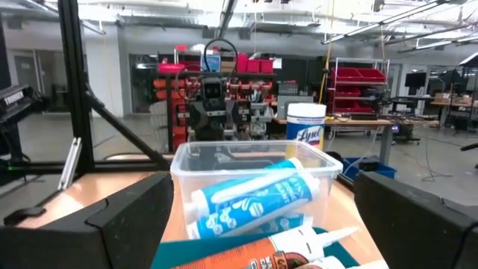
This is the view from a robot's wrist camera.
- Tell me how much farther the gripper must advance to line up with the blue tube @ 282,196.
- 8.4 inches more.
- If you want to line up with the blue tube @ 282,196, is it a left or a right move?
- I'd say right.
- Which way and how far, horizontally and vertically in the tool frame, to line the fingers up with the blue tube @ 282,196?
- You'd move 2.0 inches right and 6.2 inches down.
